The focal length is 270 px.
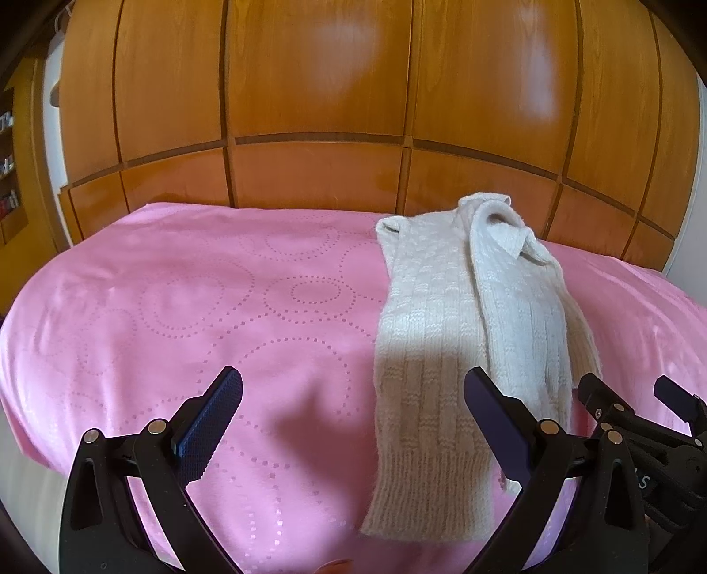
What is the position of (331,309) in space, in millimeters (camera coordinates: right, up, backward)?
(-23, -17, -284)

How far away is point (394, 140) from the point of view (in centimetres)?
44.3

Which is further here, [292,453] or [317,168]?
[317,168]

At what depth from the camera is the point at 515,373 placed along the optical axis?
0.179 metres

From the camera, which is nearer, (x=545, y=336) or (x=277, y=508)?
(x=277, y=508)

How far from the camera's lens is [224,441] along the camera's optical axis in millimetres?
162

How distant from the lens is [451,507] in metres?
0.127

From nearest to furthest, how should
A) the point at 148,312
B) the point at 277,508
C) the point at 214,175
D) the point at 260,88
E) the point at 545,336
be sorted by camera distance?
1. the point at 277,508
2. the point at 545,336
3. the point at 148,312
4. the point at 260,88
5. the point at 214,175

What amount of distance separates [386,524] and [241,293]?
10.67 inches

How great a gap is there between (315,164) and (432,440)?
487 millimetres

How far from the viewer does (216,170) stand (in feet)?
1.588

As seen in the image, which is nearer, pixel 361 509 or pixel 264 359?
pixel 361 509

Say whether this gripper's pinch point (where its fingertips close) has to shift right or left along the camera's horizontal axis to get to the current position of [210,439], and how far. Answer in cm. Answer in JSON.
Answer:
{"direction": "left", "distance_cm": 4.8}

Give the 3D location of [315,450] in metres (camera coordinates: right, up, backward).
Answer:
(-0.027, -0.111, -0.168)

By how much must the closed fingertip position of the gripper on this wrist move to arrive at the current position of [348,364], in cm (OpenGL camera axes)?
(-0.4, -2.7, -9.9)

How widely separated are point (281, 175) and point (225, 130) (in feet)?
0.516

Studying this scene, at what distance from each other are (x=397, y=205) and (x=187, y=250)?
1.322 feet

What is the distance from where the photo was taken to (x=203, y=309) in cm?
27.0

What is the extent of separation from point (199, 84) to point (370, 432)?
0.629m

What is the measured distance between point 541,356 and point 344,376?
175mm

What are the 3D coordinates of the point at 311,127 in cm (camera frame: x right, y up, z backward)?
(-7.7, 30.5, -43.3)

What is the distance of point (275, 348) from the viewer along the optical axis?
0.236 m

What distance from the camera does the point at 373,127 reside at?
16.96 inches

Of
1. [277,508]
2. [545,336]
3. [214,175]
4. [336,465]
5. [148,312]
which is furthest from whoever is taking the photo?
[214,175]

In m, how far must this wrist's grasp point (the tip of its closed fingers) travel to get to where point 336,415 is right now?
0.086

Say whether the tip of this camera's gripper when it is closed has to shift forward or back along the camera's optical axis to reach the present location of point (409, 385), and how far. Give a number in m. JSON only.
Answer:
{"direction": "forward", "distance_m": 0.072}

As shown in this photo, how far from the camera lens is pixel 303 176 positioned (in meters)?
0.495
